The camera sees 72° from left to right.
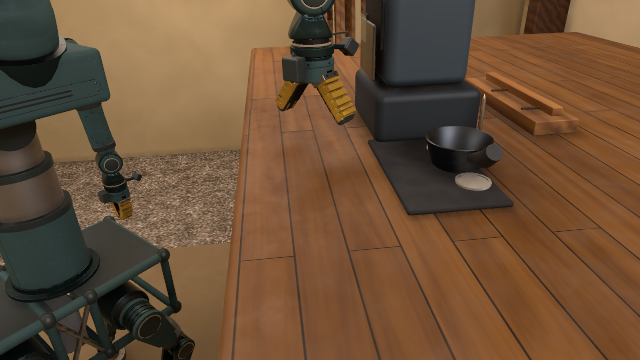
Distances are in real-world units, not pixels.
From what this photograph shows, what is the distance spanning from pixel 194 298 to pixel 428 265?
54.60 inches

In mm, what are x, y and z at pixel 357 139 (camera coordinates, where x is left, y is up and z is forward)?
(-66, 71, 780)

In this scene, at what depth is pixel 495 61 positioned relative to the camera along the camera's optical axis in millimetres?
1273

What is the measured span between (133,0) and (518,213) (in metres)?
2.51

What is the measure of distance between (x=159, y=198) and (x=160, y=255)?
1359 millimetres

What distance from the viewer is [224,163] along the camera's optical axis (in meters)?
2.74

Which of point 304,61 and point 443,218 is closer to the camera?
point 443,218

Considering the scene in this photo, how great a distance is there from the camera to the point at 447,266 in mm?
464

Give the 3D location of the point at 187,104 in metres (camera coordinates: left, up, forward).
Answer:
(0.823, 0.469, 2.745)

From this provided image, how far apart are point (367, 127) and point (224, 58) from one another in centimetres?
205.5

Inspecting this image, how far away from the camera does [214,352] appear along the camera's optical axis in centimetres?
144.1

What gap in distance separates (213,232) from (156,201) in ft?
1.57

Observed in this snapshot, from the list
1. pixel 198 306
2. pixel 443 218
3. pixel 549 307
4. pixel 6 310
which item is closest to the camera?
pixel 549 307

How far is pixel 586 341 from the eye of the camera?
37.2cm

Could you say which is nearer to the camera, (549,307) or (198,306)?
(549,307)

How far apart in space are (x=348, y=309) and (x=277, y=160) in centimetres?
34.8

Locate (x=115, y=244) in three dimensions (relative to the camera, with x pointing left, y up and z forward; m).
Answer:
(0.528, -0.167, 1.142)

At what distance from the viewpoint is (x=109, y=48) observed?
100.21 inches

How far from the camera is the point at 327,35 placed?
667mm

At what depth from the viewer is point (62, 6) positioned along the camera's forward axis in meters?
2.42

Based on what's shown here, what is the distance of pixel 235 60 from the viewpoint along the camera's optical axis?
2.66 metres

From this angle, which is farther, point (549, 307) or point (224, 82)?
point (224, 82)

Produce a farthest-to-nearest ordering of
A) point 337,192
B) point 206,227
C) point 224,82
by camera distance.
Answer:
point 224,82, point 206,227, point 337,192
